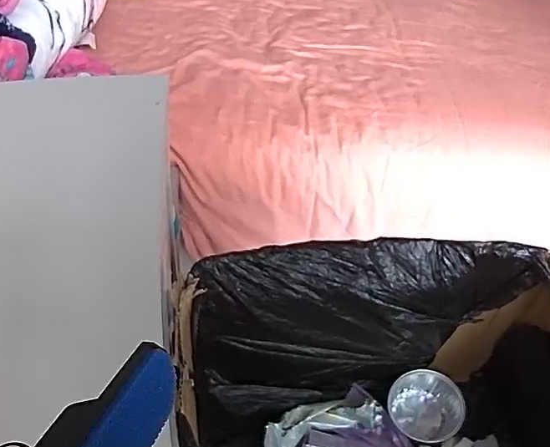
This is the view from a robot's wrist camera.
Give a pixel on the salmon-pink sheet, and its distance along the optical axis in inches. It may not be in the frame, in which case answer "n/a".
=> 401,85, 38.2 inches
Not the pixel distance, the real one: how far is the point at 91,413 from the point at 458,355?
=> 19.2 inches
